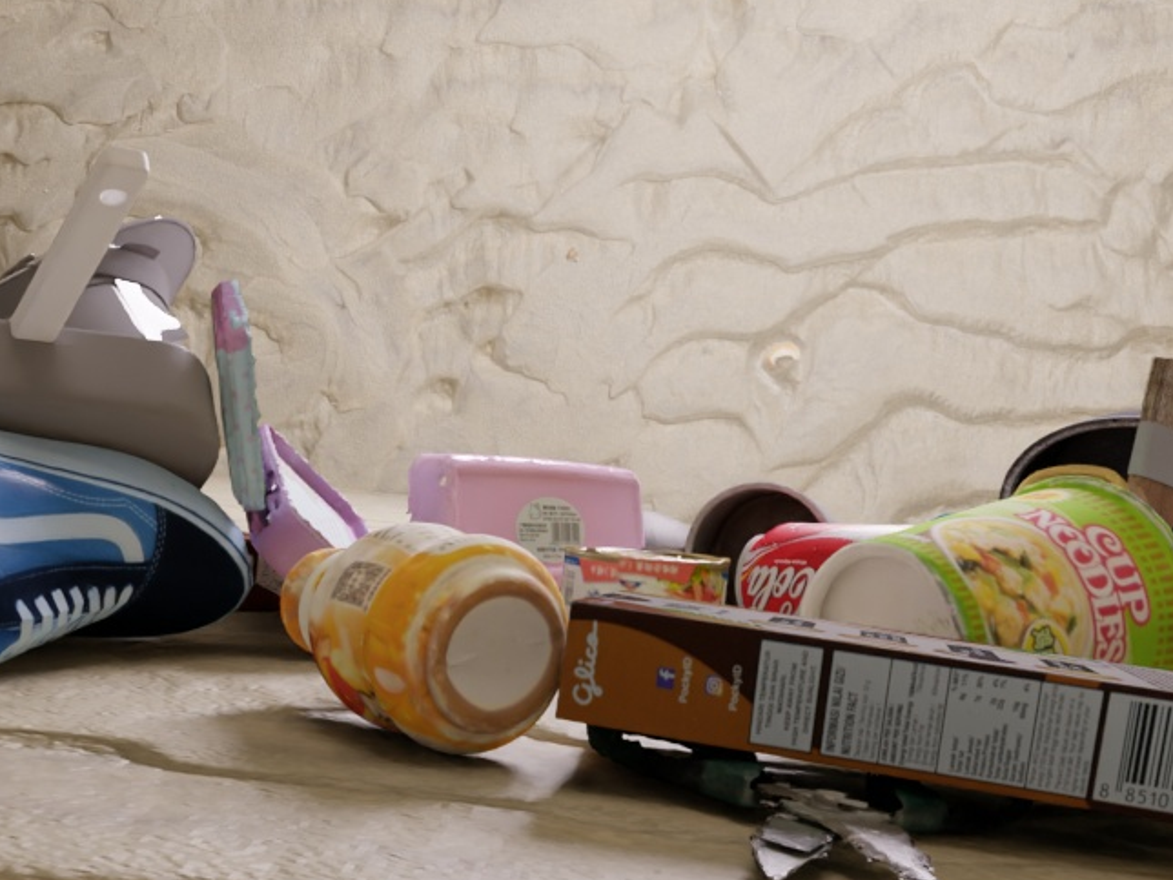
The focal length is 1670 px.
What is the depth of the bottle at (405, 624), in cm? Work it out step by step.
Edges: (280, 615), (566, 615)
Real size ≈ 8.6 cm
Size in pixels = 566 - 280 = 286 px
Distance = focal length × real size / size in pixels = 1670 × 8.6 / 286 = 50.2 cm
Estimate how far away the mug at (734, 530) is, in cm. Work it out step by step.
Edges: (648, 549), (814, 502)
Real size ≈ 10.0 cm
Size in pixels = √((814 - 648)² + (549 - 502)²) = 173 px
Distance = focal length × real size / size in pixels = 1670 × 10.0 / 173 = 96.5 cm
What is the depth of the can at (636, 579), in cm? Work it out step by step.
Edges: (562, 575), (729, 577)
Real size ≈ 8.7 cm
Size in pixels = √((729 - 562)² + (577 - 575)²) = 167 px
Distance = focal length × real size / size in pixels = 1670 × 8.7 / 167 = 87.0 cm
